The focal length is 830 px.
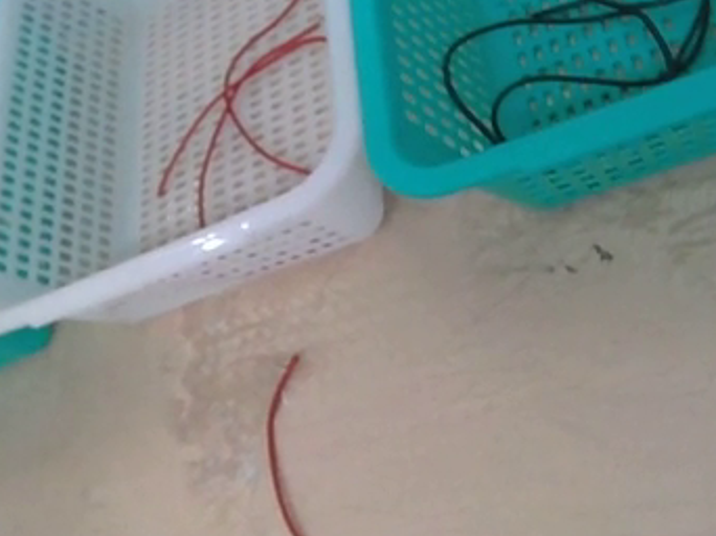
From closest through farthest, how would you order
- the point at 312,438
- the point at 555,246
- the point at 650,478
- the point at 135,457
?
1. the point at 650,478
2. the point at 555,246
3. the point at 312,438
4. the point at 135,457

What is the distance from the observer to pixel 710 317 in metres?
0.360

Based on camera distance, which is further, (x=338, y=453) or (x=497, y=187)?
(x=338, y=453)

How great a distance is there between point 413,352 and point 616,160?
13.8cm

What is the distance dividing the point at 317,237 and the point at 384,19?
11.2cm

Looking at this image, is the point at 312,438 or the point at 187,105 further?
the point at 187,105

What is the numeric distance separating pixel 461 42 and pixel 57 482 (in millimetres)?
363

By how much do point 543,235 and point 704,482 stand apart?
136 mm

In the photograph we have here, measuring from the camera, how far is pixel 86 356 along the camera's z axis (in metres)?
0.543

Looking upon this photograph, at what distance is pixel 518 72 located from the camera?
0.451m

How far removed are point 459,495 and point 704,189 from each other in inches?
6.99

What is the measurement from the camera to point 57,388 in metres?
0.548

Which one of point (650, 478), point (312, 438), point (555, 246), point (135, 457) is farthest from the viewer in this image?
point (135, 457)

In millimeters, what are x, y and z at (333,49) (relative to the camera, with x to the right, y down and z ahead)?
(-11, -100, 382)

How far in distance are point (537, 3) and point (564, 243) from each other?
0.476 ft

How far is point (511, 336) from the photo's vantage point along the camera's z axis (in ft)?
1.313

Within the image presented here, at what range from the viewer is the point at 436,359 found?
0.416 m

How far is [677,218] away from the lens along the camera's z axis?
1.256 ft

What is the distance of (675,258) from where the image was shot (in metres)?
0.377

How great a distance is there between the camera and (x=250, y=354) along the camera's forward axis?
0.475m

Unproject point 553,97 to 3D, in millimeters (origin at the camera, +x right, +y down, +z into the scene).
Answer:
(100, -88, 435)

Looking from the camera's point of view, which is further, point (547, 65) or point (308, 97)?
point (308, 97)

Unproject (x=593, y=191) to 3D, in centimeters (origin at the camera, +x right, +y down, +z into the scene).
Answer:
(11.0, -3.5, 39.6)
